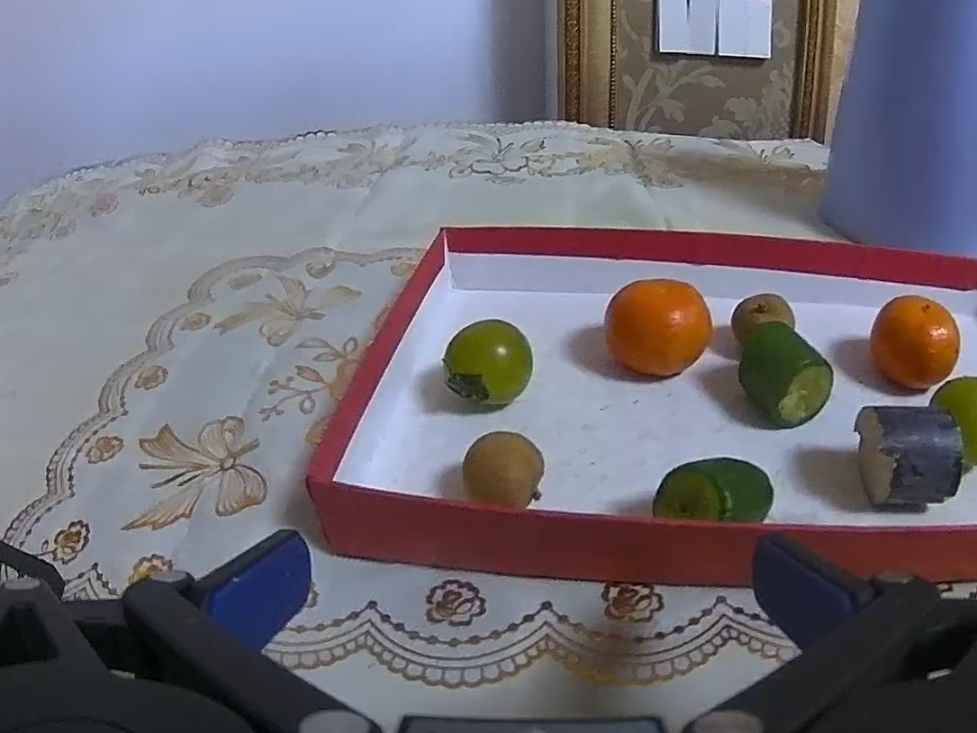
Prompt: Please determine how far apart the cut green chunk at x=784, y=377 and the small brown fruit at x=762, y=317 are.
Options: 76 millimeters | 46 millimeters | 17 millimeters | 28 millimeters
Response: 46 millimeters

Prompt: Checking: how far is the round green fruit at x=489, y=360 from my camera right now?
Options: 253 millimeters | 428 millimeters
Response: 253 millimeters

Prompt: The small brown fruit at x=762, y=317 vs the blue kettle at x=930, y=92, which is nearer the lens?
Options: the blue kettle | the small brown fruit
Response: the small brown fruit

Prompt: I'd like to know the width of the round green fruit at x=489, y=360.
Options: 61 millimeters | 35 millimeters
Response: 35 millimeters

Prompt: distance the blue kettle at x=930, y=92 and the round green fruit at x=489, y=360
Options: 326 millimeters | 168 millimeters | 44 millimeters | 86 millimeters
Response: 326 millimeters

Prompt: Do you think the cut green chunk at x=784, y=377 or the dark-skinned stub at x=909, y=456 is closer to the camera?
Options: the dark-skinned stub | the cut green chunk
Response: the dark-skinned stub

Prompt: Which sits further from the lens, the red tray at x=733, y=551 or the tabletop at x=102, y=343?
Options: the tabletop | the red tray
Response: the tabletop

